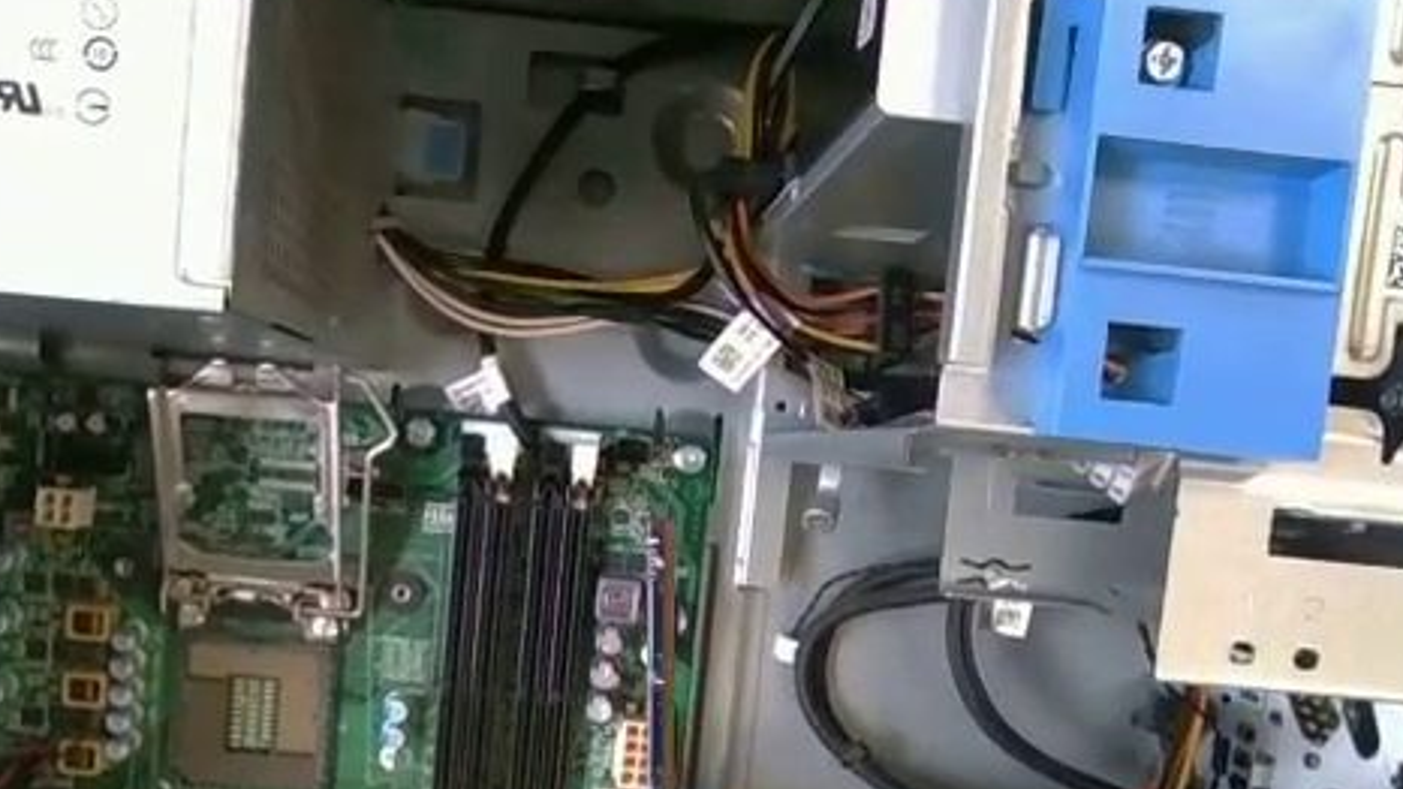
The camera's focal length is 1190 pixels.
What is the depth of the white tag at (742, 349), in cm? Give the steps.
Physical span ≈ 1.8 cm
Endpoints: (714, 378), (767, 325)
Span in pixels = √((767 − 714)² + (378 − 325)²) = 75 px
Distance from the camera = focal length × physical span ÷ span in pixels = 1190 × 1.8 ÷ 75 = 28.6 cm
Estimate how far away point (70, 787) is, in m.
0.325
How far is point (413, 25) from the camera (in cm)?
31.9
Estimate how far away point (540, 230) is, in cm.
32.4
